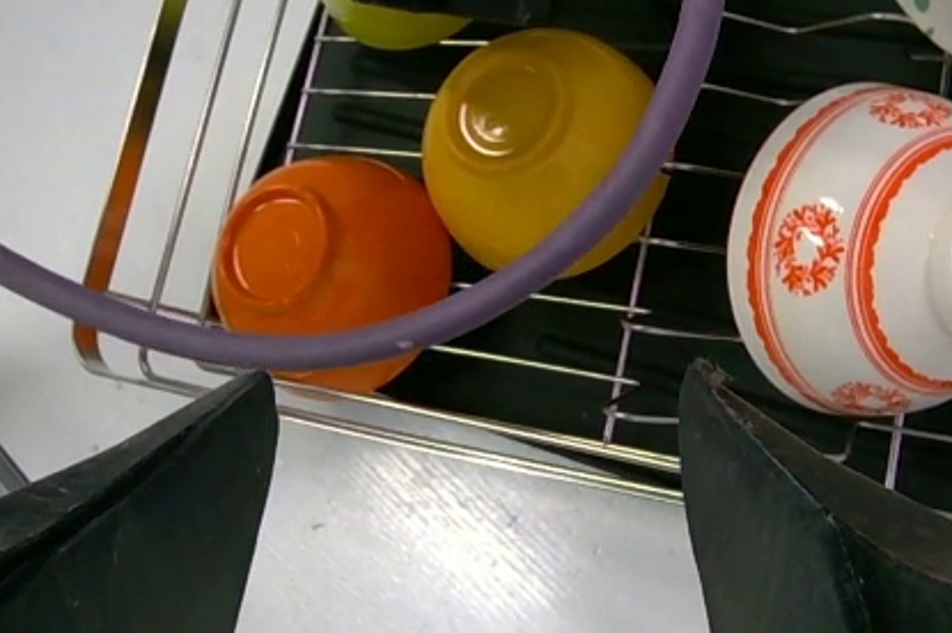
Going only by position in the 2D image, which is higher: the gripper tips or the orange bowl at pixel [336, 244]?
The orange bowl at pixel [336, 244].

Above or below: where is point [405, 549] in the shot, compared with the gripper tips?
Below.

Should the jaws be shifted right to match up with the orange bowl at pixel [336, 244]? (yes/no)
No.

